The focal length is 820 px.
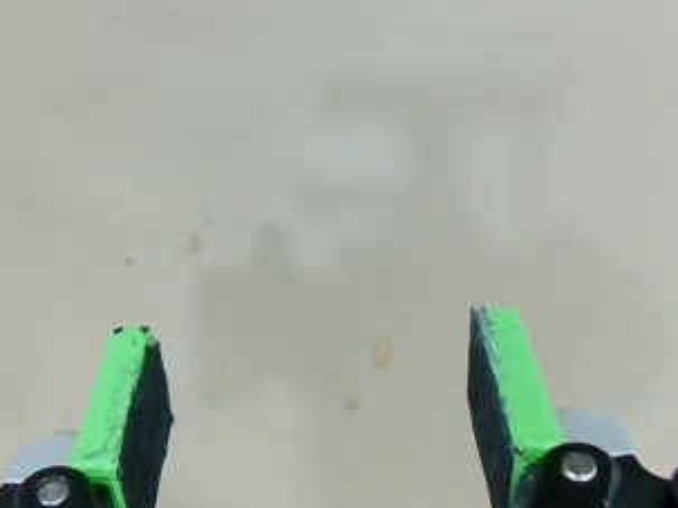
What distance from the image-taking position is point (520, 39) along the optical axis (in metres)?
0.273

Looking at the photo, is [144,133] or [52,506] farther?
[144,133]

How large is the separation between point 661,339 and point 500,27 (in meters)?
0.124

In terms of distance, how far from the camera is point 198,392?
289 millimetres

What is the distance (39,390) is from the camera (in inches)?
10.95

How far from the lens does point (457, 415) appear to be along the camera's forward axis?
279 millimetres

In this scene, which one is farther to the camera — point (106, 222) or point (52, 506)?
point (106, 222)

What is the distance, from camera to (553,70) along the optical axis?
27.3 centimetres

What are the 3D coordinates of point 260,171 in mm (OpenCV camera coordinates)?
(-27, -29, 282)

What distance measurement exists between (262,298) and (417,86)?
0.300ft

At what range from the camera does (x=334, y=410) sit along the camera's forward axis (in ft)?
0.946

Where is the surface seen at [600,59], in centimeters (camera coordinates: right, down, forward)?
(9.2, -6.7, 27.1)

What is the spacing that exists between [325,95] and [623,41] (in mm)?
107

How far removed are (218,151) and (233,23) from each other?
45 millimetres

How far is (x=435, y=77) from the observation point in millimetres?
277

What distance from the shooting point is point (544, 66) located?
0.896ft

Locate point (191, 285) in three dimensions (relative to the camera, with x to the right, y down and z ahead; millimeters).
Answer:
(-52, 11, 283)

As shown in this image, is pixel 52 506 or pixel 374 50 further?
pixel 374 50

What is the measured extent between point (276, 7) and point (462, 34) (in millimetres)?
66

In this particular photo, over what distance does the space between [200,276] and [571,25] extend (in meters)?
0.158

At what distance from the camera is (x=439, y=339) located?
282 millimetres
